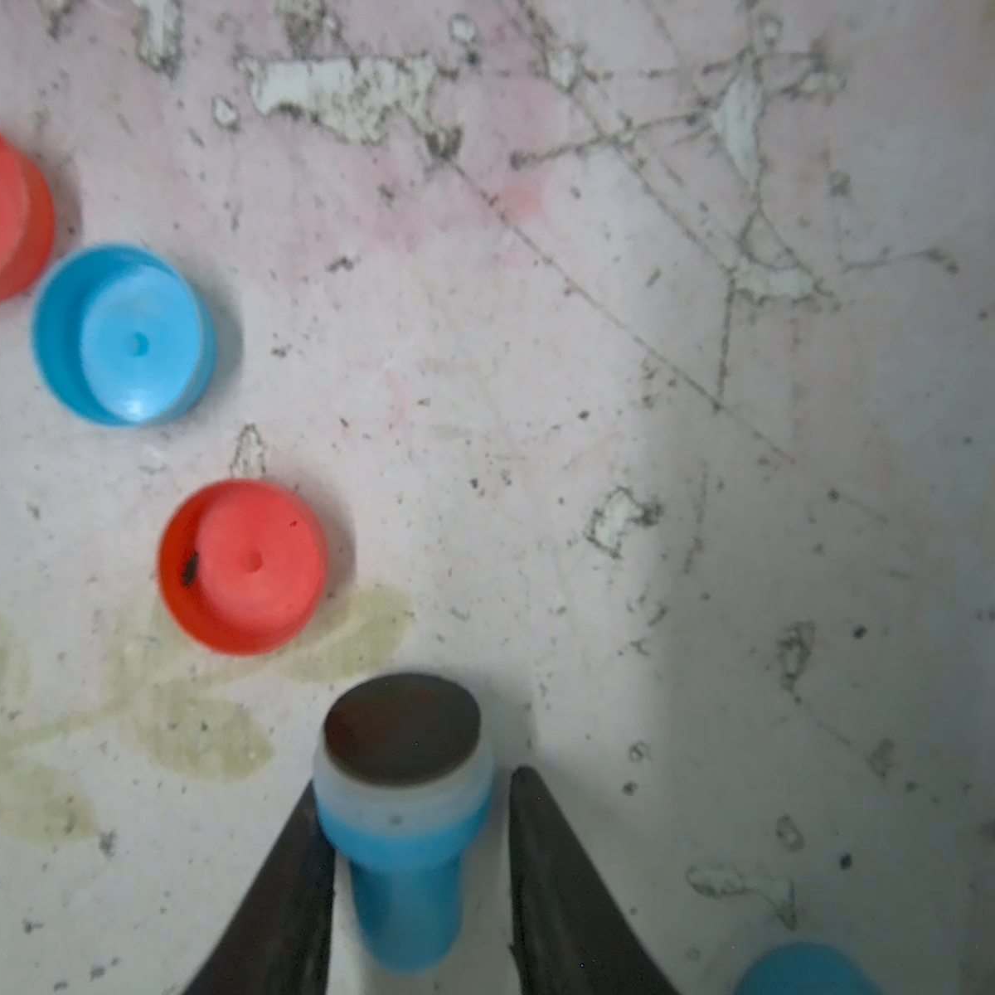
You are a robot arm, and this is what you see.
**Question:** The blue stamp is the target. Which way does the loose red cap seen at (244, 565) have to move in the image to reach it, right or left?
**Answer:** right

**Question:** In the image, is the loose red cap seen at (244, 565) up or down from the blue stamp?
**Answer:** up

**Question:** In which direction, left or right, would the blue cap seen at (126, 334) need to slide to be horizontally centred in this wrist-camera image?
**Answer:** right

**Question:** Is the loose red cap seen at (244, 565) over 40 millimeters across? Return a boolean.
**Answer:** false

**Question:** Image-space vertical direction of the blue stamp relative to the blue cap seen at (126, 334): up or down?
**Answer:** down

